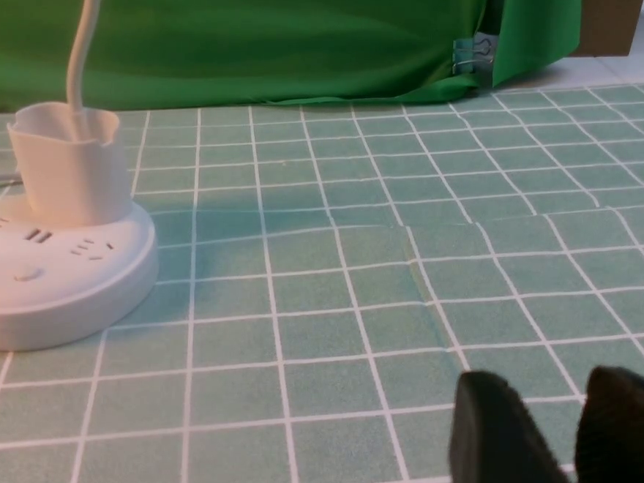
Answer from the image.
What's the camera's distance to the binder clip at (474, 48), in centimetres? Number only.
63.5
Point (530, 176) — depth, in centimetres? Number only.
52.4
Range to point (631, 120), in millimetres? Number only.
610
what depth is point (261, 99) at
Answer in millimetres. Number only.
629
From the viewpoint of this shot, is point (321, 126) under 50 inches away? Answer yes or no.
Yes.
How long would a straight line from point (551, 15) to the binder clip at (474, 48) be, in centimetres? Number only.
7.6
